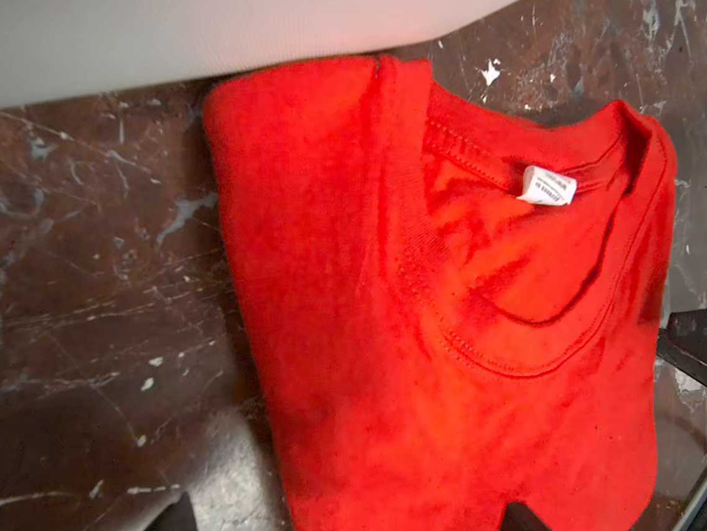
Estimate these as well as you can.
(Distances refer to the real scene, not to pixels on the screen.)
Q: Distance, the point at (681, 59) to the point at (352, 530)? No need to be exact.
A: About 39 cm
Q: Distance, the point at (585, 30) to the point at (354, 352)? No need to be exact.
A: About 24 cm
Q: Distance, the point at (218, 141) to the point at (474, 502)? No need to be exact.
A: About 15 cm
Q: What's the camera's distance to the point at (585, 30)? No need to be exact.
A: About 25 cm
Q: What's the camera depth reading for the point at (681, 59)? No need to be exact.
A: About 33 cm
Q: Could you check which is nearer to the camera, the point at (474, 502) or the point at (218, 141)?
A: The point at (218, 141)
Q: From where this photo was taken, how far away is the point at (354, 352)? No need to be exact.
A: About 13 cm
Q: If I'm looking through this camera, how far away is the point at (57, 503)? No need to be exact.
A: About 10 cm
